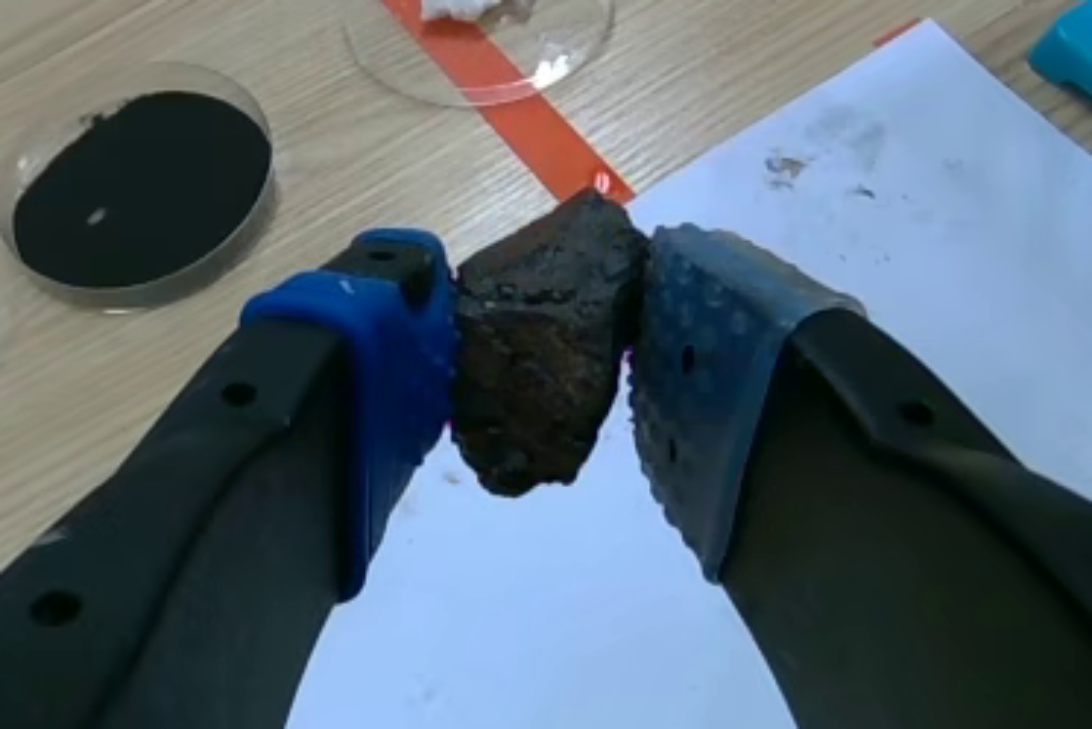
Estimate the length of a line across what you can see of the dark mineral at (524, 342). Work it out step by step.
Actual size ≈ 2.1 cm
Edge pixels: (461, 340), (627, 347)
Size in pixels = √((627 − 461)² + (347 − 340)²) = 166 px
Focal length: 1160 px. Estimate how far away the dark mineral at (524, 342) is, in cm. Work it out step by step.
Distance from the camera = focal length × actual size ÷ size in pixels = 1160 × 2.1 ÷ 166 = 14.7 cm
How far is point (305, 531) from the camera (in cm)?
10.9
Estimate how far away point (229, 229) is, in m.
0.347
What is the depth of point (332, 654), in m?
0.278
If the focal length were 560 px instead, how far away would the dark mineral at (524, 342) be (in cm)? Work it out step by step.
Distance from the camera = focal length × actual size ÷ size in pixels = 560 × 2.1 ÷ 166 = 7.1 cm
